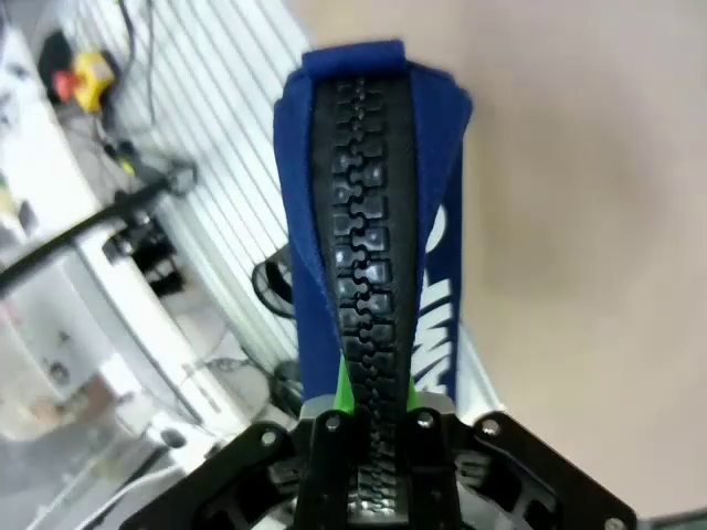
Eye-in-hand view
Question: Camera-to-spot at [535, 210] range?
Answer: 250 millimeters

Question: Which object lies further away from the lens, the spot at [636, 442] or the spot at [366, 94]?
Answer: the spot at [636, 442]

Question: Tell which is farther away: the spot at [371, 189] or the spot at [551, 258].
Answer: the spot at [551, 258]

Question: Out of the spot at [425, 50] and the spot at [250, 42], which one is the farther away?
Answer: the spot at [250, 42]

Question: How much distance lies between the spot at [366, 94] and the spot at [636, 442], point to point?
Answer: 389 millimeters

